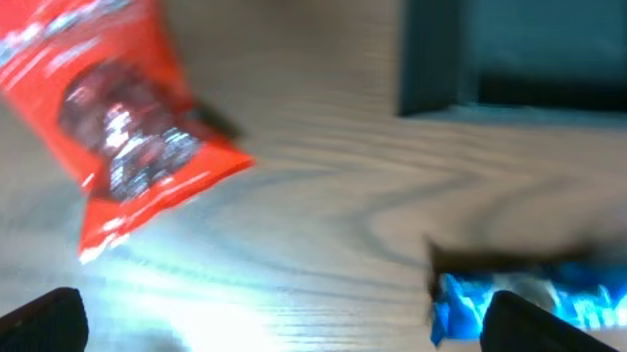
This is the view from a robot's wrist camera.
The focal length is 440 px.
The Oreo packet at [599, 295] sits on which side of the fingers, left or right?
right
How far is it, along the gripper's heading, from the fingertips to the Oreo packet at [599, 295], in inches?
approximately 6 in
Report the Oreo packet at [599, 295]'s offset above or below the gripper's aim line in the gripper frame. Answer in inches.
6 in down
